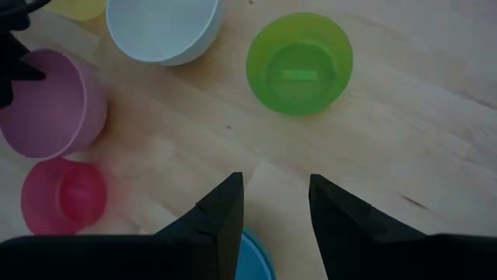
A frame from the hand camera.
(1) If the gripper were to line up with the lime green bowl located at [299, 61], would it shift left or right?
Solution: Confirmed: right.
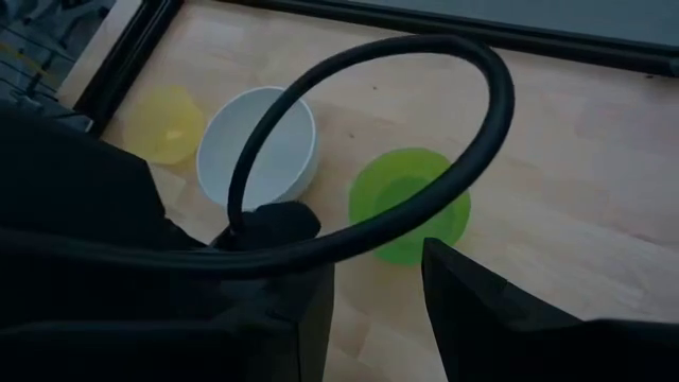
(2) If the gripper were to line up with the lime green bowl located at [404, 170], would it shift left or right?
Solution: Confirmed: right.
